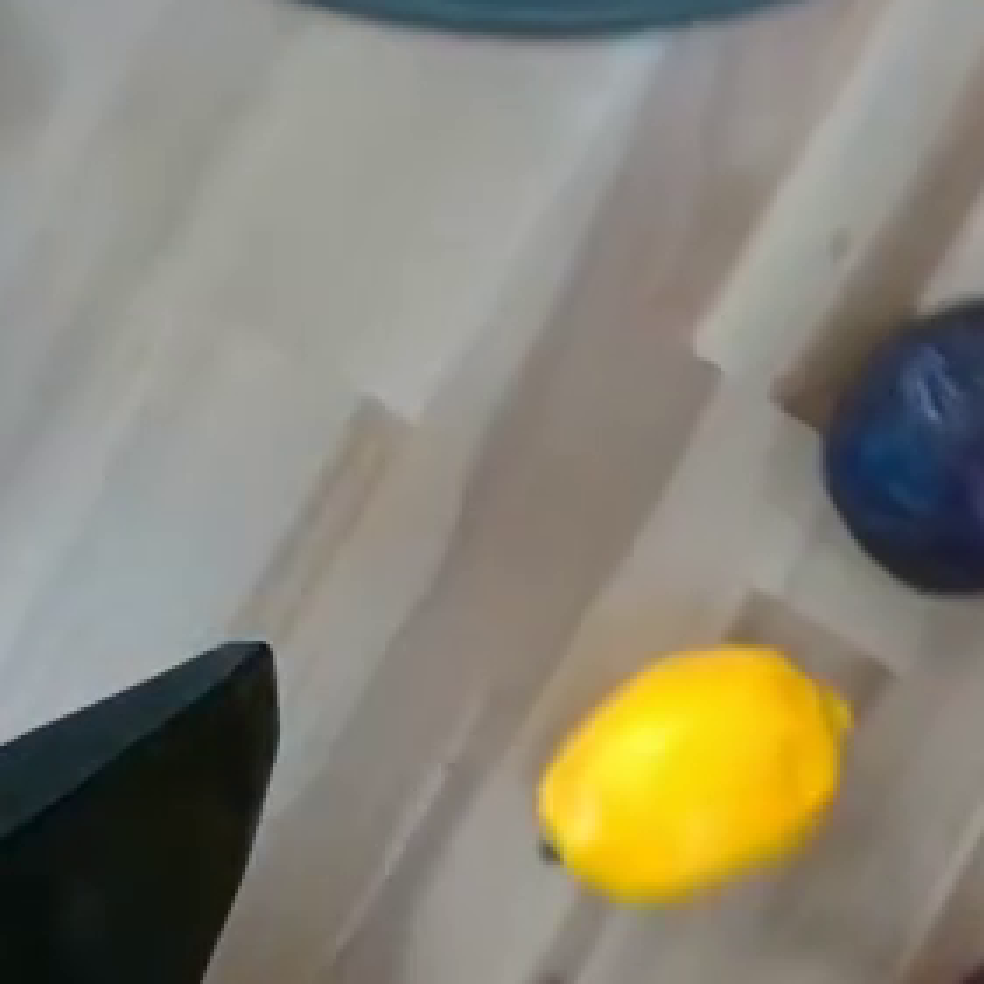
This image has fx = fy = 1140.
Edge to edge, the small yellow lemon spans sixty-three millimetres.
